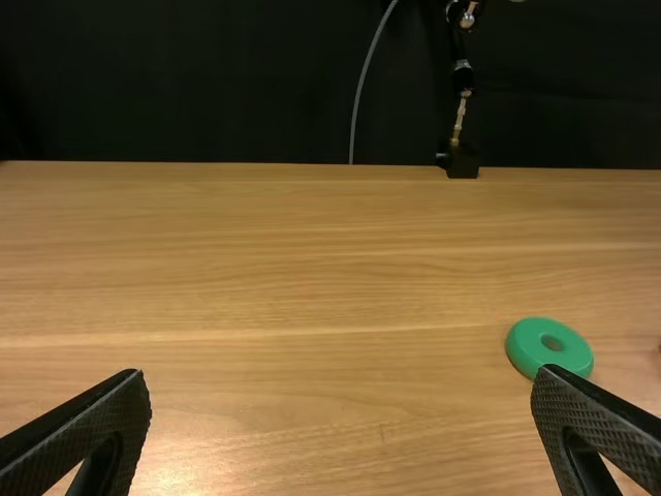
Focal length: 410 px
The z-distance from the camera to pixel [319, 439] is 24 centimeters.
Ranking pixel [212, 41] and pixel [512, 365] by depth, the farther comes out as pixel [212, 41].
Measured from the camera, pixel [230, 144] is 65 centimeters away.
From where the picture was taken, pixel [502, 247] is about 44 centimeters away.
Between pixel [522, 469] and pixel [123, 340], the lens is nearest to pixel [522, 469].
The actual distance between pixel [512, 365] and pixel [319, 439] is close to 15 centimeters.
